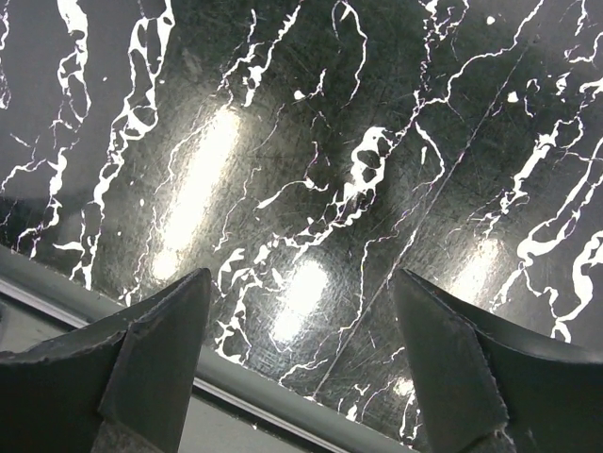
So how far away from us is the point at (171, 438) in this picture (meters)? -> 0.107 meters.
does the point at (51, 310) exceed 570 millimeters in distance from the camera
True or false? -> false
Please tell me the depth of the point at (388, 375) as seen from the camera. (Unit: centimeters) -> That's 27.7 centimeters.
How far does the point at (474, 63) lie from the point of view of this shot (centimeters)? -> I'd estimate 22.9 centimeters.
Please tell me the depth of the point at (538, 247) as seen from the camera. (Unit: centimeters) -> It's 25.0 centimeters away.
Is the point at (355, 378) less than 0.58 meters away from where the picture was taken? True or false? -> true
